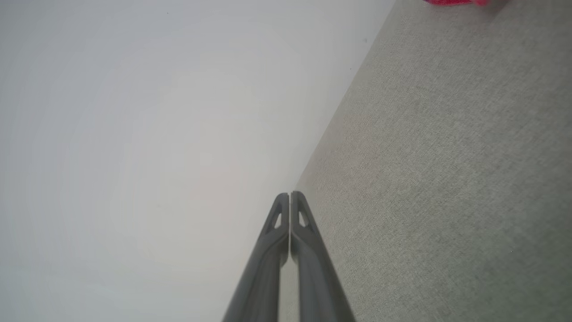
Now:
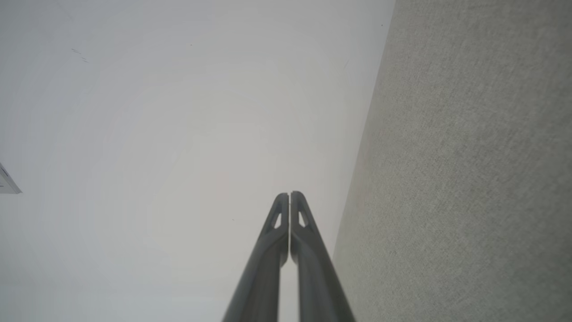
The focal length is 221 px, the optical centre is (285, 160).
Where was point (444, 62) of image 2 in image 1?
[388, 121]
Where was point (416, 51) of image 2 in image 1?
[371, 103]
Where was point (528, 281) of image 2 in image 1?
[407, 305]
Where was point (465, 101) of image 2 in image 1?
[395, 157]
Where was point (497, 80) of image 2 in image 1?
[420, 148]
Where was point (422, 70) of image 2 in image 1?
[371, 121]
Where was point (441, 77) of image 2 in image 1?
[383, 132]
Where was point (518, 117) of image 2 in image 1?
[426, 180]
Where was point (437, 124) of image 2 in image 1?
[371, 167]
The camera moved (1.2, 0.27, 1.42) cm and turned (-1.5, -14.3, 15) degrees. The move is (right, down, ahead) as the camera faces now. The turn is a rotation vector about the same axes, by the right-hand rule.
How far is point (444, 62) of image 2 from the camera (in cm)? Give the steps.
In image 1: (388, 121)
Lens distortion: small
Without the rotation = (388, 121) rotated by (1.5, 14.3, -15) degrees = (448, 70)
Disparity in y = 70 − 62 = 8 px, too small to triangulate
Depth ≈ 18.7 cm
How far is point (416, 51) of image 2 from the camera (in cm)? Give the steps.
In image 1: (371, 103)
Lens distortion: small
Without the rotation = (371, 103) rotated by (1.5, 14.3, -15) degrees = (421, 58)
Disparity in y = 58 − 51 = 7 px, too small to triangulate
Depth ≈ 23.4 cm
